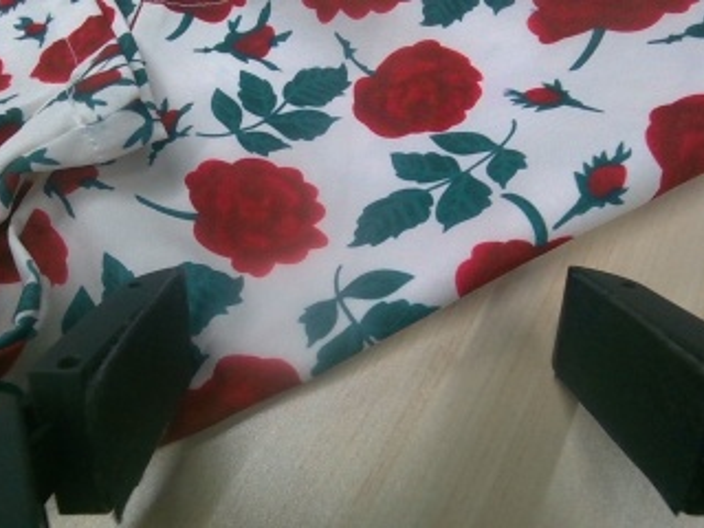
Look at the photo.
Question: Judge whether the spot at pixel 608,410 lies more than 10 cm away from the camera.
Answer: no

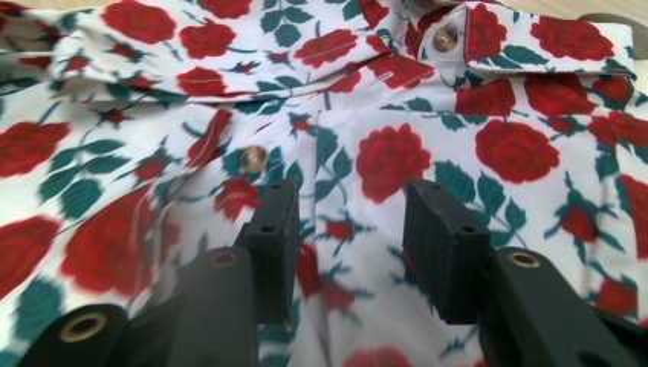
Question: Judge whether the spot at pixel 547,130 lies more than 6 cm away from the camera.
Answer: yes

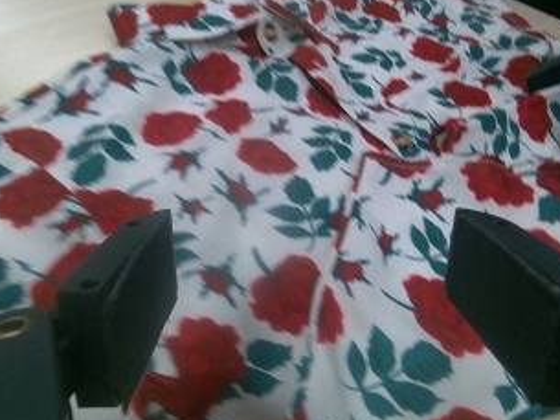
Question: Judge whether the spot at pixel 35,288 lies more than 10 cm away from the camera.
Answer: yes

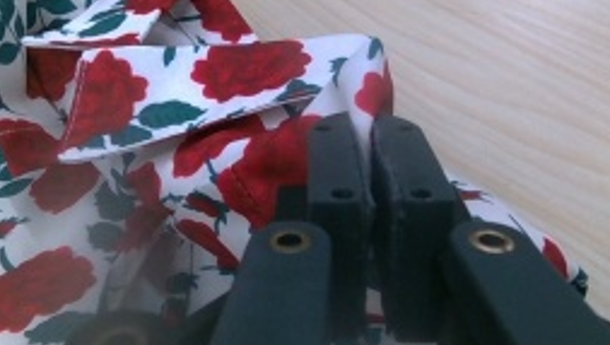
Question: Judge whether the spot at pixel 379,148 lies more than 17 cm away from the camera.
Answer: no

